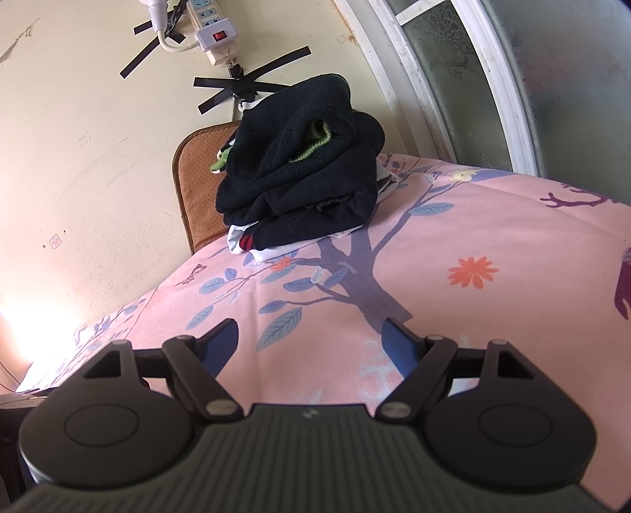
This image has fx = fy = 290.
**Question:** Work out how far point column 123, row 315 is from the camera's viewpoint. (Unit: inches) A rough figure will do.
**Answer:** 20 in

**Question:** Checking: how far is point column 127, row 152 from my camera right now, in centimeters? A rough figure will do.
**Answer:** 45 cm

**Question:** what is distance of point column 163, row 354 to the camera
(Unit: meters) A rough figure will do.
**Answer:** 0.08 m

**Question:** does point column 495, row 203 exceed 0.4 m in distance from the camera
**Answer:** no

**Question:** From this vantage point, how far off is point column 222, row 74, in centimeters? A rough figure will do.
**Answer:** 45 cm

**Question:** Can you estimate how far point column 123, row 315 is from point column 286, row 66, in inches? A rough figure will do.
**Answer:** 22 in

